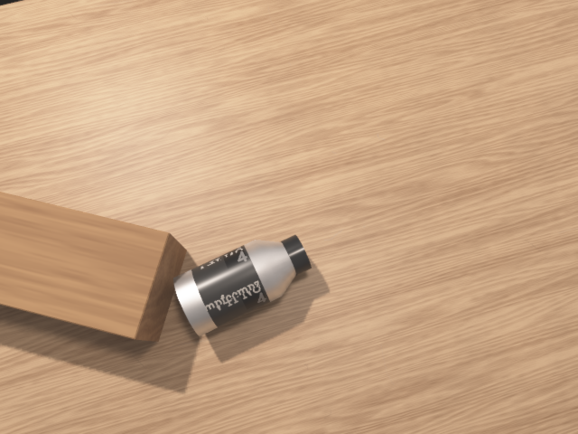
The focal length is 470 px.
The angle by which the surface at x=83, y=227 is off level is 0°.
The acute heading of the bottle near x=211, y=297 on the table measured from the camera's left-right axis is 26°.
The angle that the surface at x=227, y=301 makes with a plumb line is 58°.
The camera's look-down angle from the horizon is 74°.
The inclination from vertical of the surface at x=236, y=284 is 78°.
